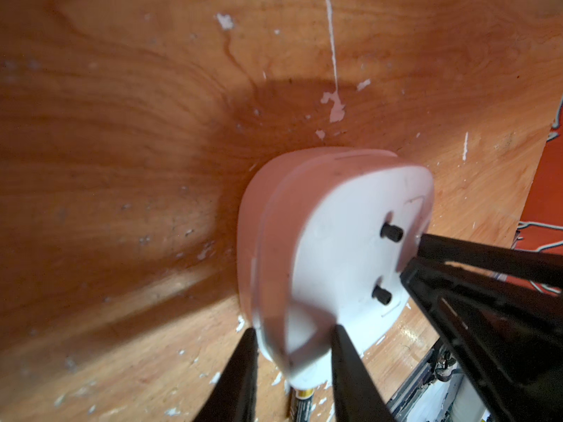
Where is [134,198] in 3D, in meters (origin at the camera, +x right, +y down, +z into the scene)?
(-0.045, -0.004, 0.075)

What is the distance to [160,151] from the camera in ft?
0.246

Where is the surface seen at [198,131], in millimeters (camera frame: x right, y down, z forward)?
(-27, -25, 79)

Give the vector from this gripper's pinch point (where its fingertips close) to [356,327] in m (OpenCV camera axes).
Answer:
(0.029, 0.002, 0.011)

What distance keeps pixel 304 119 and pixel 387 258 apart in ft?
0.229

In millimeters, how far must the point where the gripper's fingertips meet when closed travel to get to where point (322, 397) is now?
136

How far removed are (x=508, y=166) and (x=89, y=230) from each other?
0.432m

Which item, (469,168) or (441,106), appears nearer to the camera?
(441,106)

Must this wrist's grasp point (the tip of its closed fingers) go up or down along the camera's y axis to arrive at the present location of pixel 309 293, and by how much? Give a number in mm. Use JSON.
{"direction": "up", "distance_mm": 22}

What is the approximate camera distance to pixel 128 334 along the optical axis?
0.289ft

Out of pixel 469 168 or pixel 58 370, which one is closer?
pixel 58 370

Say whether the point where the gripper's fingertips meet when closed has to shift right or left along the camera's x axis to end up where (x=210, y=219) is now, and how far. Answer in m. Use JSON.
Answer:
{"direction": "left", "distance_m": 0.032}

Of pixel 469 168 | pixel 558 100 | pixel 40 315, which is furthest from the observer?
pixel 558 100

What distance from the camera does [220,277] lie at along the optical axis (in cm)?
10.2

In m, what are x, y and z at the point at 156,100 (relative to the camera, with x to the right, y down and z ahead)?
(-0.036, -0.030, 0.070)

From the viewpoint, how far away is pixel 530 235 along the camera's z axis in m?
0.543

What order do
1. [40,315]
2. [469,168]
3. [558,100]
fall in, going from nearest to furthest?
[40,315], [469,168], [558,100]

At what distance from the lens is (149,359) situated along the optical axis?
9.6 centimetres

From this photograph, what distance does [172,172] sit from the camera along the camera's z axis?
79 mm

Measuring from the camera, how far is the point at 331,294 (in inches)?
3.50

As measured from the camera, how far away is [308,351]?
0.298ft

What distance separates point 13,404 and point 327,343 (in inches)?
3.95

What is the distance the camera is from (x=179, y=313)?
0.317ft

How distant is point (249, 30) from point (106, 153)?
5.6 centimetres

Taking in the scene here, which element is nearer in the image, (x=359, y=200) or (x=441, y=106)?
(x=359, y=200)

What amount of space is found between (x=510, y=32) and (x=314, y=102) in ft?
0.731

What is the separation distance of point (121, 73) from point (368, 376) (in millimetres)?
105
